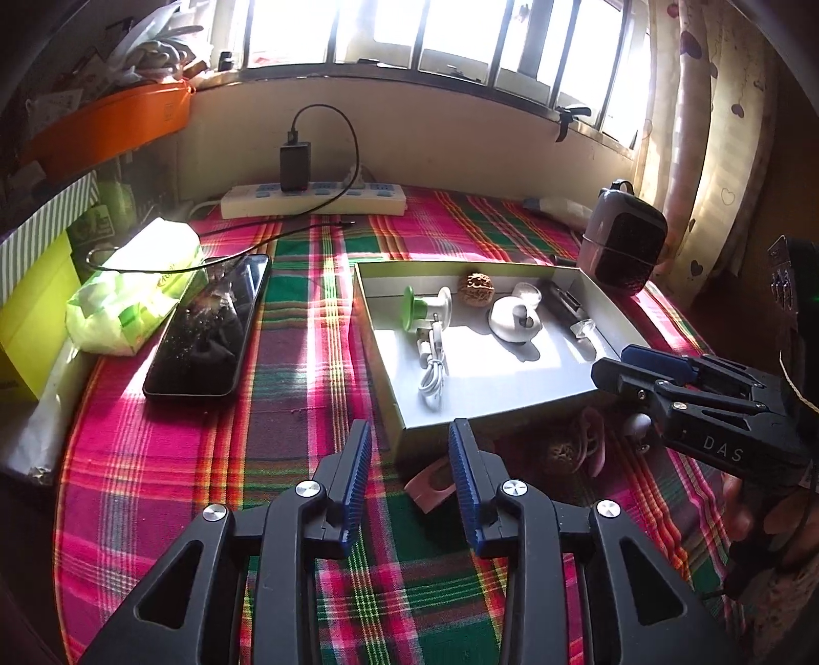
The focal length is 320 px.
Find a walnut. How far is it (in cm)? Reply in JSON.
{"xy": [476, 289], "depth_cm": 25.4}
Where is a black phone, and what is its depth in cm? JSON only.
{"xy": [200, 352], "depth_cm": 18.1}
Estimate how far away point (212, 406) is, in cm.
16.6
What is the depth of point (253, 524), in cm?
6.6
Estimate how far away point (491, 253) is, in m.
0.362
